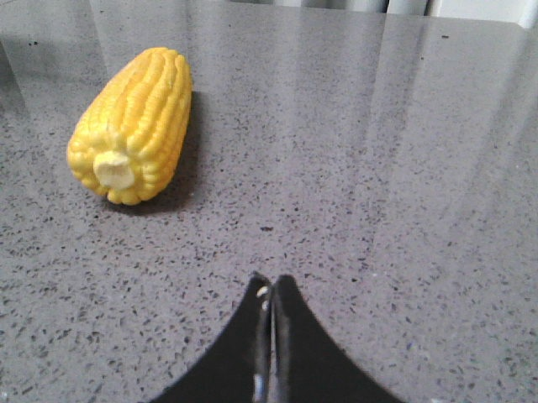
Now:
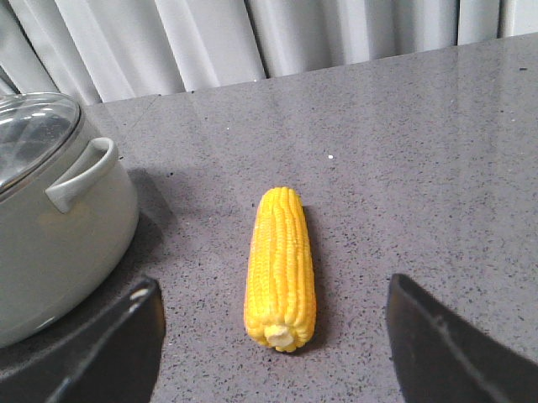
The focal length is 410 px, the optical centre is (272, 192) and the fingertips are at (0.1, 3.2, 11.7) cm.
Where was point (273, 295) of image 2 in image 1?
[118, 111]
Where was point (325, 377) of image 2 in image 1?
[170, 239]
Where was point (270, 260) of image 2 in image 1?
[127, 85]
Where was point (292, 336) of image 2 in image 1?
[133, 173]
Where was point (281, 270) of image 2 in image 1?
[140, 96]
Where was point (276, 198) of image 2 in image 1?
[160, 51]
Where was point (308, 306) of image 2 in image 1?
[166, 142]
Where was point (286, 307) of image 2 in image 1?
[133, 129]
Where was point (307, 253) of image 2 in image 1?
[183, 105]
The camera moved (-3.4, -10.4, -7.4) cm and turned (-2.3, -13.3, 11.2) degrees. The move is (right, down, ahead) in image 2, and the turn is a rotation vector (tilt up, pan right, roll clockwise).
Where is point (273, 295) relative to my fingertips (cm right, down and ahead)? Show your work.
In image 1: (118, 111)
Lens distortion: small
With the camera's turn undone = (118, 111) rotated by (2.3, 13.3, -11.2) degrees = (205, 120)
Shift in y = 120 − 295 = -175 px
Pixels from centre = 120 − 192 = -72 px
Depth = (focal length × move down − pixels from centre × move ahead) / shift = (410 × (-10.4) − (-72) × (-7.4)) / (-175) = (-4264 − 532.8) / (-175) = -4796.8 / (-175) = 27.4 cm
Right of the camera = (x − centre x) × depth / focal length = (273 − 272) × 27.4 / 410 = 0.1 cm
Down from the camera = (y − centre y) × depth / focal length = (295 − 192) × 27.4 / 410 = 6.9 cm
From the fingertips = (right, down, depth) − fingertips = (0.1, 6.9, 27.4) − (0.1, 3.2, 11.7) = (0.0, 3.7, 15.7) cm
Between the fingers? no
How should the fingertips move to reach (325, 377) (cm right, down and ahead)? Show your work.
In image 1: (170, 239)
Lens distortion: small
With the camera's turn undone = (170, 239) rotated by (2.3, 13.3, -11.2) degrees = (276, 231)
Shift in y = 231 − 377 = -146 px
Pixels from centre = 231 − 192 = 39 px
Depth = (focal length × move down − pixels from centre × move ahead) / shift = (410 × (-10.4) − 39 × (-7.4)) / (-146) = (-4264 − (-288.6)) / (-146) = -3975.4 / (-146) = 27.2 cm
Right of the camera ≈ 3.5 cm
Down from the camera ≈ 12.1 cm
From the fingertips = (right, down, depth) − fingertips = (3.5, 12.1, 27.2) − (0.1, 3.2, 11.7) = (3.4, 8.9, 15.5) cm
Between the fingers? no
